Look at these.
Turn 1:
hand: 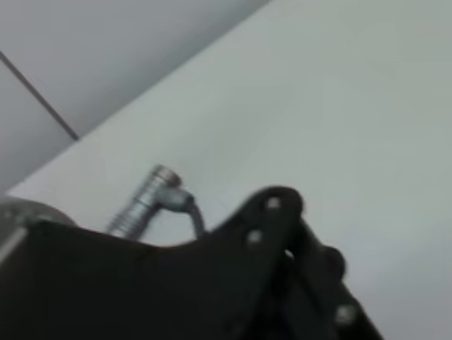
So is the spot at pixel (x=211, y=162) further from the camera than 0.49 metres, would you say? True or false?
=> true
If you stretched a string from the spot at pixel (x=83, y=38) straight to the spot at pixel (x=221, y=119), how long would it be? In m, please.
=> 0.134
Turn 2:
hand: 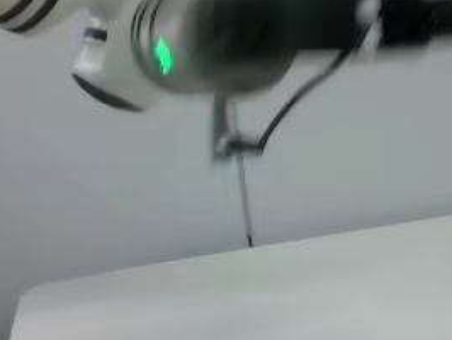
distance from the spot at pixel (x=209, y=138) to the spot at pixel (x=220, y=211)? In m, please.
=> 0.067
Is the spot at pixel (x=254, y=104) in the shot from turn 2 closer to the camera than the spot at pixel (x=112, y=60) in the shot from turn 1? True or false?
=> false
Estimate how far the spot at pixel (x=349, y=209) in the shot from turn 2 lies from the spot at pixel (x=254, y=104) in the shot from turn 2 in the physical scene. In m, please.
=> 0.128
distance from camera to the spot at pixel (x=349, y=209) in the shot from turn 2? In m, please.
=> 0.914
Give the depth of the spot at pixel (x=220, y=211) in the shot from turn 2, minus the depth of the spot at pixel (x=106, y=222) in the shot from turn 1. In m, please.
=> 0.244
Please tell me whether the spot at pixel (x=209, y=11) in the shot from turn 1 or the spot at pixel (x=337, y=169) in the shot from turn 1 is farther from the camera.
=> spot at pixel (x=209, y=11) in the shot from turn 1
